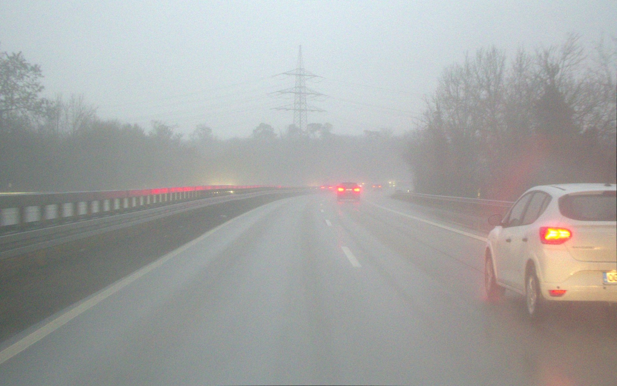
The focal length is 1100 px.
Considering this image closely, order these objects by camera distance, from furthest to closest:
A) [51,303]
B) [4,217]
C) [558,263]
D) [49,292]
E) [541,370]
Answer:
[4,217] > [49,292] > [51,303] > [558,263] > [541,370]

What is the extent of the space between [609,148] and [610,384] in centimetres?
213

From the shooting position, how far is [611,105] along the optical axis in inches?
397

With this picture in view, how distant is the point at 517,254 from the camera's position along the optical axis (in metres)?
13.0

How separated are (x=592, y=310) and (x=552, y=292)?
0.85 meters

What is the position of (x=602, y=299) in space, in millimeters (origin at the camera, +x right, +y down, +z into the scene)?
(2700, 1000, 10037)

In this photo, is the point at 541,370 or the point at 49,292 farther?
the point at 49,292

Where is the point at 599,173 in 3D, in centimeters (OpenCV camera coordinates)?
(271, -14, 1017)

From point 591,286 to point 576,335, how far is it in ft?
1.59

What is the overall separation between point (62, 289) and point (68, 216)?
5.09m

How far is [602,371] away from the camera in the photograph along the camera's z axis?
389 inches

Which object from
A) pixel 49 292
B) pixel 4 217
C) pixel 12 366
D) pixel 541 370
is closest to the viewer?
pixel 12 366

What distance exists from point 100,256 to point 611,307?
11.9m

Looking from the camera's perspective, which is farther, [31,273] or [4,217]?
[31,273]

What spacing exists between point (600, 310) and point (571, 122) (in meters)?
47.5

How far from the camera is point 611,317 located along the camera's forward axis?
1004 cm

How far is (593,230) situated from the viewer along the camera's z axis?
10.2m

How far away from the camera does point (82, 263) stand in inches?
717

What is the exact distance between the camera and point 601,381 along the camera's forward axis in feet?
32.8

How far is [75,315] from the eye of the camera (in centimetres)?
1205

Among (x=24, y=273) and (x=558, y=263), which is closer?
(x=558, y=263)

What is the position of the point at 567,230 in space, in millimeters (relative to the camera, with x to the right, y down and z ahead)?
(2471, 388, 10445)

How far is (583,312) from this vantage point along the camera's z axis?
398 inches
